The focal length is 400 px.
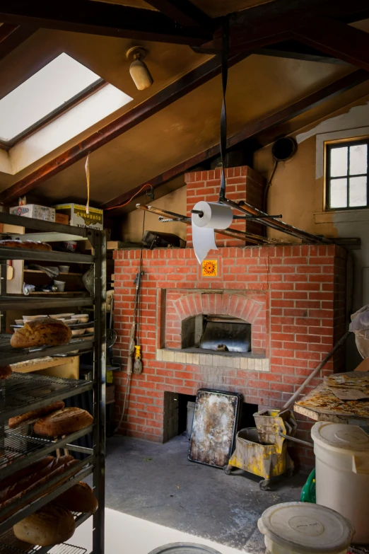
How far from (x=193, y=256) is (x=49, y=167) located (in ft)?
4.99

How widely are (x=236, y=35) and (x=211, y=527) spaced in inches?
121

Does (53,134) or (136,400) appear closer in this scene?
(53,134)

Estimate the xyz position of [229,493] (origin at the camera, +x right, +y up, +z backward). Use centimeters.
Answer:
(34, -162, -300)

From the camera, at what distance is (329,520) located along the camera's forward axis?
1641 mm

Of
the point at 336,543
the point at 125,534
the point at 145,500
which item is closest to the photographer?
the point at 336,543

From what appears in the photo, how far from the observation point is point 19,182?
3.71 metres

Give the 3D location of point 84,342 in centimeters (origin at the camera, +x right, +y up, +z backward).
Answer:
(-44, -29, -177)

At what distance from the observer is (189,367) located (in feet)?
12.7

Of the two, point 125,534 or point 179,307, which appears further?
point 179,307

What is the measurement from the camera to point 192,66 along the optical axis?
290 cm

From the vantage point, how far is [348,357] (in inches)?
150

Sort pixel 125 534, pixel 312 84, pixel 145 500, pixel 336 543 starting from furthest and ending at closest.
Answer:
pixel 312 84
pixel 145 500
pixel 125 534
pixel 336 543

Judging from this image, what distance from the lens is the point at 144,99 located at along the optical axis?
3129 millimetres

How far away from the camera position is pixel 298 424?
3.41 m

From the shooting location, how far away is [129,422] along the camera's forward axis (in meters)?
4.15

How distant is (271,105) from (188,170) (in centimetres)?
108

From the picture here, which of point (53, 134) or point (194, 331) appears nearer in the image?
point (53, 134)

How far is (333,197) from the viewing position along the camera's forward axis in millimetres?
3975

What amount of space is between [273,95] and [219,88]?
57 cm

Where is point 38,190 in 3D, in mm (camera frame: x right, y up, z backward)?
(-1432, 846, -3936)

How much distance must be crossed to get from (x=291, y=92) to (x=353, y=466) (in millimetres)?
2955

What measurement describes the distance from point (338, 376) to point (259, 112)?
2420mm
